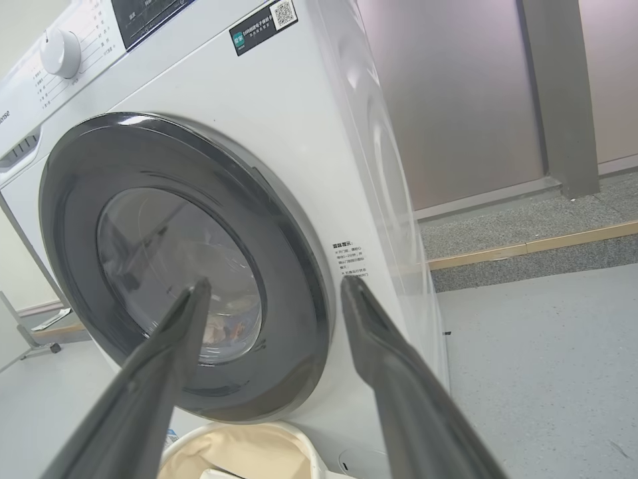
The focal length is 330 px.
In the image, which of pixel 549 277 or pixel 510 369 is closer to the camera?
pixel 510 369

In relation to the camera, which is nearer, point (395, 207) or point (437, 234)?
point (395, 207)

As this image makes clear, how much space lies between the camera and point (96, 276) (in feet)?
1.666

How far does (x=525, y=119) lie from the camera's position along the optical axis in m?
1.104

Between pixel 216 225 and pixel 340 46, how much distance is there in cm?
25.2

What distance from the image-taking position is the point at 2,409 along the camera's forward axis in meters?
1.124

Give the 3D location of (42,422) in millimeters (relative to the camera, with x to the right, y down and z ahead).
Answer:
(-967, 647, 1011)

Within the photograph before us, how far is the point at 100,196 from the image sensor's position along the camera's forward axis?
419 mm

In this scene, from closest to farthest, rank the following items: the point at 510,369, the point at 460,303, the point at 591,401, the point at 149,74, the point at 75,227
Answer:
the point at 149,74 < the point at 75,227 < the point at 591,401 < the point at 510,369 < the point at 460,303

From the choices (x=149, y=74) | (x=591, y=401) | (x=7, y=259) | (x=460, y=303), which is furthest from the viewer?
(x=7, y=259)

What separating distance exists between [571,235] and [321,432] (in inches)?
32.43

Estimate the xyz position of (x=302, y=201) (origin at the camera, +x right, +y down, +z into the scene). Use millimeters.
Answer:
(-20, -42, 362)

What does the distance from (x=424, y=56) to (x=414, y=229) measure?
2.312 feet

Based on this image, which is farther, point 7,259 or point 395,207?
point 7,259

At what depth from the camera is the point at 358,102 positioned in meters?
0.411

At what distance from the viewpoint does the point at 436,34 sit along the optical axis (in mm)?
1050

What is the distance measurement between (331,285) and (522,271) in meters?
0.807

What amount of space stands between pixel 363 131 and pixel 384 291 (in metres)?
0.186

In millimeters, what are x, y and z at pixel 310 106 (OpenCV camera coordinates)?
(-9, -130, 320)

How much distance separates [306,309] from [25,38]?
5.864ft

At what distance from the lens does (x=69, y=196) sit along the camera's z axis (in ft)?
1.371

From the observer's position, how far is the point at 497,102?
1.098 metres

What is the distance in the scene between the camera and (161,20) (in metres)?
0.327
